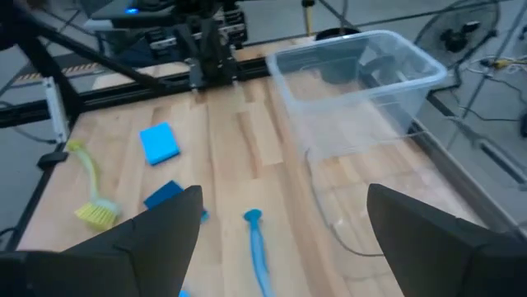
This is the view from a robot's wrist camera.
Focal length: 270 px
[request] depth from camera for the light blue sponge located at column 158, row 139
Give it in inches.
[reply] 22in.
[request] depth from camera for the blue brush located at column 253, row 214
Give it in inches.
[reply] 16in.
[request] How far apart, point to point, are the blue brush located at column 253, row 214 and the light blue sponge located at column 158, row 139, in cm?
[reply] 28cm.
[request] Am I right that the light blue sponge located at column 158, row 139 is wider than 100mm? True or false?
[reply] False.
